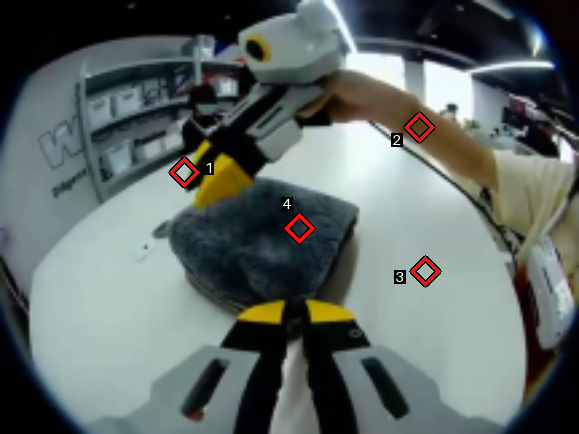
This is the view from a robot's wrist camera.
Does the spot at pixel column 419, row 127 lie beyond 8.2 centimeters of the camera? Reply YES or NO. YES.
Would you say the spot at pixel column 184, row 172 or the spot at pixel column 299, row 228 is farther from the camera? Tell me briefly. the spot at pixel column 184, row 172
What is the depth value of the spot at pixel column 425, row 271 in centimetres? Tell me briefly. I'd estimate 18.7 centimeters.
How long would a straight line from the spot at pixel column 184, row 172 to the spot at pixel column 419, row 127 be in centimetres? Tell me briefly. I'd say 72.1 centimeters.
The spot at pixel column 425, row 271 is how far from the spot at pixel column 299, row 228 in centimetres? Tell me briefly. Estimated: 16.6 centimeters.
